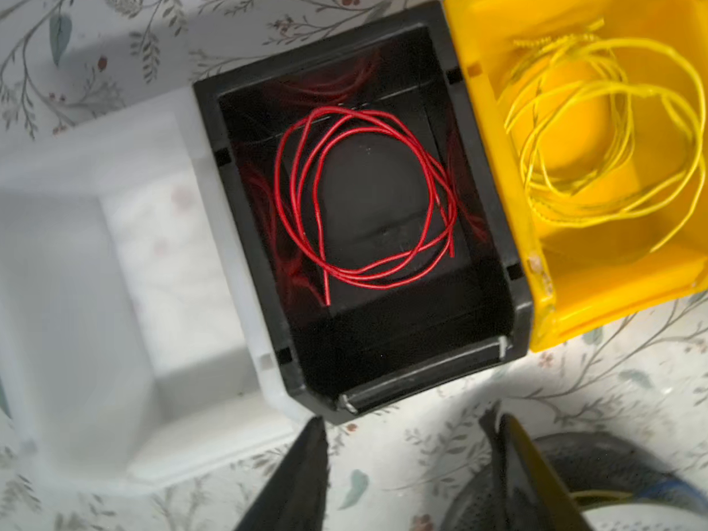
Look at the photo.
If the grey perforated spool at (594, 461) were picked up and set down at the black bin at (368, 349), it would have traveled across the image to the left.
The side of the image the grey perforated spool must move toward to reach the white bin at (97, 232) is the left.
The vertical direction in the picture that takes the white bin at (97, 232) to the grey perforated spool is down.
Toward the black bin at (368, 349), the grey perforated spool must move in the image in this vertical direction: up.
